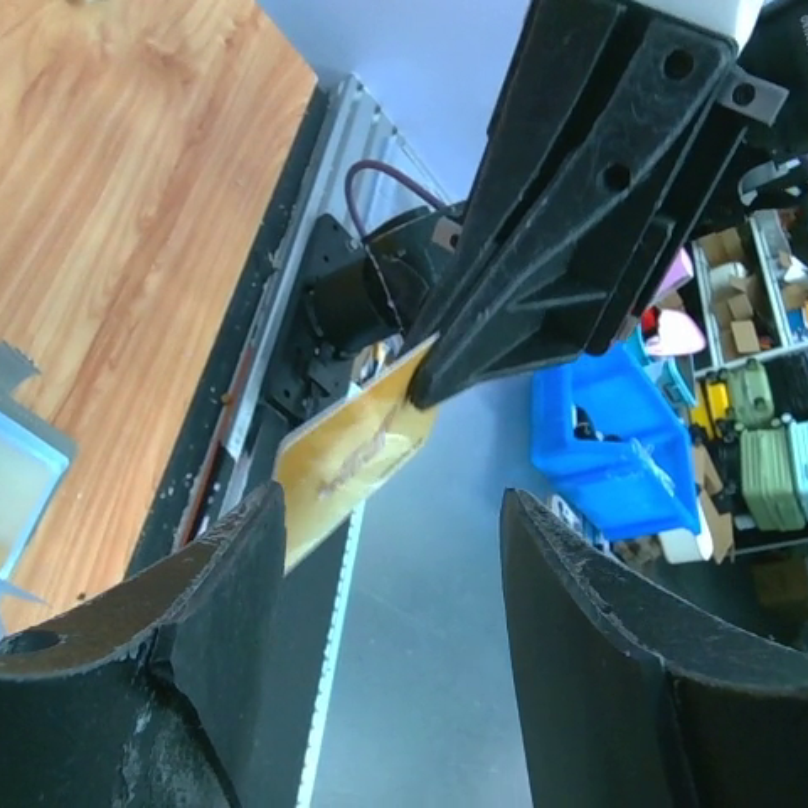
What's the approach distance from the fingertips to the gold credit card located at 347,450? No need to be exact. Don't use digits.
Three centimetres.
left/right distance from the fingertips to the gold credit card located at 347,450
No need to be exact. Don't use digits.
One centimetre to the left.
